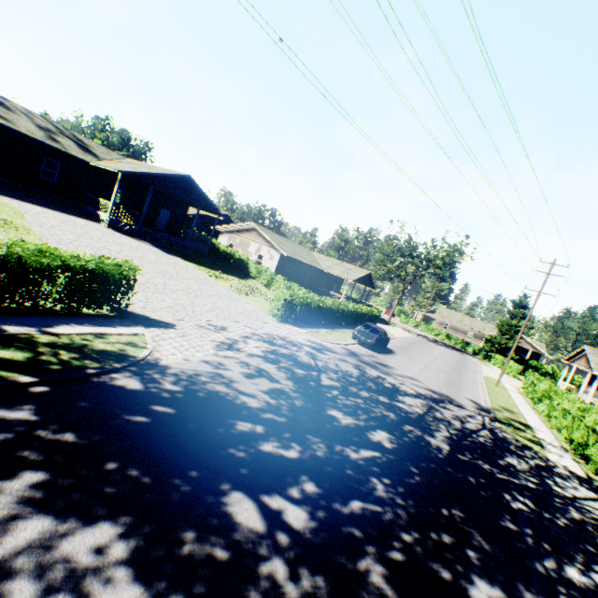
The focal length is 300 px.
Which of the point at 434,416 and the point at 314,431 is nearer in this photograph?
the point at 314,431

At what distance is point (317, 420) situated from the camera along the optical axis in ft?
27.7

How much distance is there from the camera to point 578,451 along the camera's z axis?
46.5ft

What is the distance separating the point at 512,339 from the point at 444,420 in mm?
43404

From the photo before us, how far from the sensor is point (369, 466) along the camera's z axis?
7141 millimetres

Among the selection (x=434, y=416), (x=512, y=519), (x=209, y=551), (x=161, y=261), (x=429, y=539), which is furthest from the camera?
(x=161, y=261)

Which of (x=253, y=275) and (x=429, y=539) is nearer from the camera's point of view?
(x=429, y=539)

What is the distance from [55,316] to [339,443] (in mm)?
8626

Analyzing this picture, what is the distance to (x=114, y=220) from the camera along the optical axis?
23.3 metres

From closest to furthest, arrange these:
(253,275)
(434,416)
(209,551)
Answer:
(209,551), (434,416), (253,275)

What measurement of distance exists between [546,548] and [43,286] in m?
14.6

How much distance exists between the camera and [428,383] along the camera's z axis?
18.1 metres

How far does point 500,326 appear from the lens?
155 feet

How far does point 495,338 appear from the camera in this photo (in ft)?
158

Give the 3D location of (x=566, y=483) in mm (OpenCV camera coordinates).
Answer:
(9436, 6505, 10539)

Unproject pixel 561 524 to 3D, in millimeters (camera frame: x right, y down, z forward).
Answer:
(6745, 5808, 7695)

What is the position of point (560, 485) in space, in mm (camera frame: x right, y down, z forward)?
(8871, 6332, 10156)

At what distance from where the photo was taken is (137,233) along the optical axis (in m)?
26.7

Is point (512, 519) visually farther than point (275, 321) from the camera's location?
No

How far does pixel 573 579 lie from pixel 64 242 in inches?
848

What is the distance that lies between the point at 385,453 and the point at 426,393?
8706 millimetres

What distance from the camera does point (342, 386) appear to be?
11.9 metres

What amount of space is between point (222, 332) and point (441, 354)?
1207 inches
